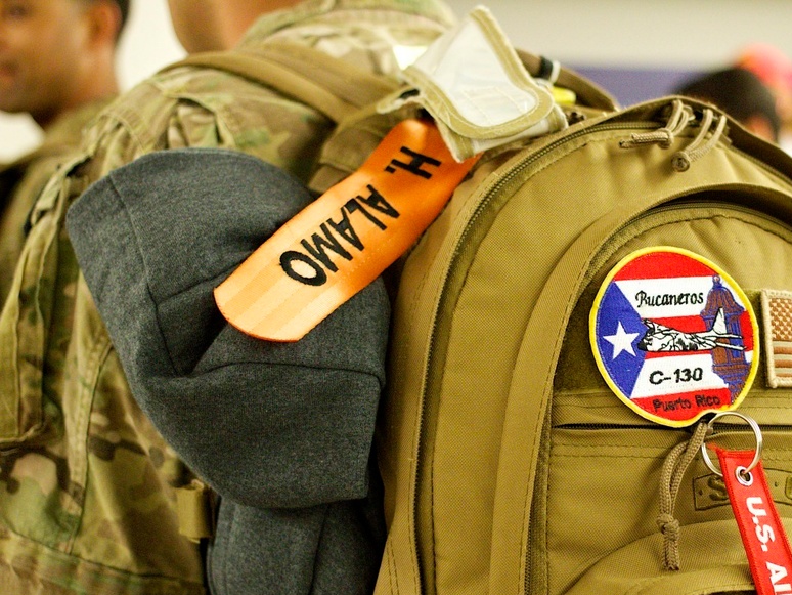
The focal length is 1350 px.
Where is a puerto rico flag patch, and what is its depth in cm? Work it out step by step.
Location: (673, 335)
Edges: (622, 259), (722, 409)
Apparent span = √((722 − 622)² + (409 − 259)²) = 180 px
True span ≈ 9.2 cm
Depth = focal length × true span / apparent span = 1350 × 9.2 / 180 = 69.0 cm
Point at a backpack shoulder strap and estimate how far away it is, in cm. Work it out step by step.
Location: (302, 77)
Edges: (167, 67), (396, 89)
Apparent span = √((396 − 167)² + (89 − 67)²) = 230 px
True span ≈ 13.7 cm
Depth = focal length × true span / apparent span = 1350 × 13.7 / 230 = 80.4 cm
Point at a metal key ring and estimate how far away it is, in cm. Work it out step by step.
Location: (755, 452)
Edges: (740, 413), (740, 482)
Apparent span = 482 − 413 = 69 px
True span ≈ 3.5 cm
Depth = focal length × true span / apparent span = 1350 × 3.5 / 69 = 68.5 cm
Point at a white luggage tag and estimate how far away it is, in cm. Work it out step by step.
Location: (478, 89)
Edges: (421, 56), (556, 130)
Apparent span = √((556 − 421)² + (130 − 56)²) = 154 px
True span ≈ 8.4 cm
Depth = focal length × true span / apparent span = 1350 × 8.4 / 154 = 73.6 cm
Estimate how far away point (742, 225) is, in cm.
72.8
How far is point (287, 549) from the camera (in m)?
0.696
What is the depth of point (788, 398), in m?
0.720
